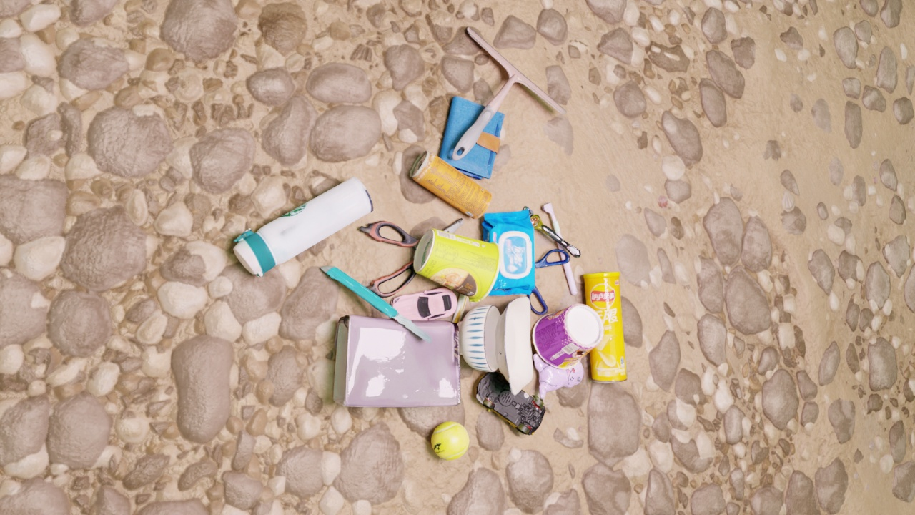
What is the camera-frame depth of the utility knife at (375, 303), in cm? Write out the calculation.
Edge pixels: (323, 266), (429, 338)
Actual span parallel to the image plane ≈ 20.7 cm
Span in pixels = √((429 − 323)² + (338 − 266)²) = 128 px
Focal length ≈ 660 px
Depth = focal length × actual span / span in pixels = 660 × 20.7 / 128 = 106.7 cm
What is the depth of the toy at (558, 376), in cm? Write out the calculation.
Edge pixels: (535, 368), (583, 368)
Actual span parallel to the image plane ≈ 9.3 cm
Span in pixels = 583 − 535 = 48 px
Depth = focal length × actual span / span in pixels = 660 × 9.3 / 48 = 127.9 cm
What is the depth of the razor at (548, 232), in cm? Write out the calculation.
Edge pixels: (523, 208), (580, 256)
Actual span parallel to the image plane ≈ 14.2 cm
Span in pixels = √((580 − 523)² + (256 − 208)²) = 75 px
Depth = focal length × actual span / span in pixels = 660 × 14.2 / 75 = 125.0 cm
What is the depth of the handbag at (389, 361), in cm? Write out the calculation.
Edge pixels: (335, 362), (459, 362)
Actual span parallel to the image plane ≈ 20.4 cm
Span in pixels = 459 − 335 = 124 px
Depth = focal length × actual span / span in pixels = 660 × 20.4 / 124 = 108.6 cm
